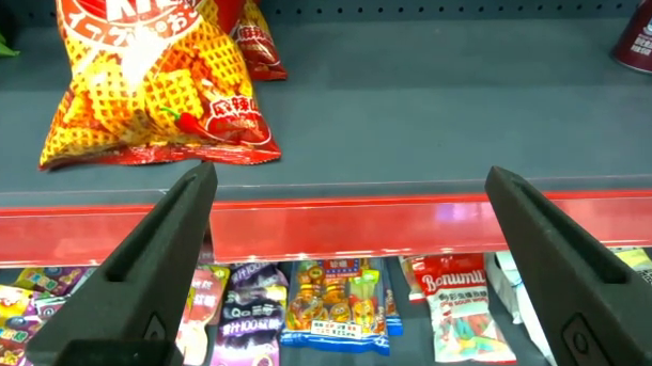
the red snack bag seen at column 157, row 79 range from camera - 20.1 centimeters
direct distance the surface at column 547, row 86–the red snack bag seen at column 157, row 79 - 33.5 centimeters
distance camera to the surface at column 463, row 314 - 50.6 centimeters
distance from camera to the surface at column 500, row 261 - 51.6 centimeters
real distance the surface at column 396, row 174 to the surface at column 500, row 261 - 37.3 centimeters
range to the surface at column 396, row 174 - 23.7 centimeters
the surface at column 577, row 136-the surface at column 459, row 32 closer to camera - the surface at column 577, row 136
